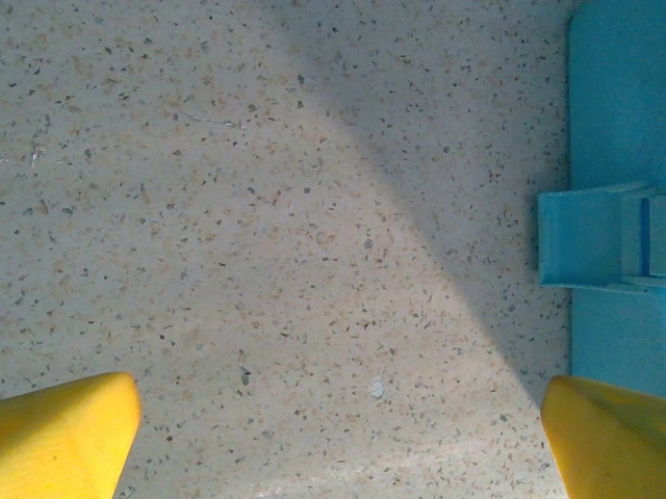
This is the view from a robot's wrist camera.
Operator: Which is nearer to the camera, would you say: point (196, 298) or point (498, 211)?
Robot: Point (196, 298).
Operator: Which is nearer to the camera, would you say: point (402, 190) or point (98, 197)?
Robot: Point (98, 197).
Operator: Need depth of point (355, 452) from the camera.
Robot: 19.6cm.
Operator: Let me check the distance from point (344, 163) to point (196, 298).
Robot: 9.3cm.
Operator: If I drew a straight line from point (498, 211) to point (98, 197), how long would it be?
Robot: 19.1cm.
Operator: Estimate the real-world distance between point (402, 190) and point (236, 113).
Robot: 8.6cm.
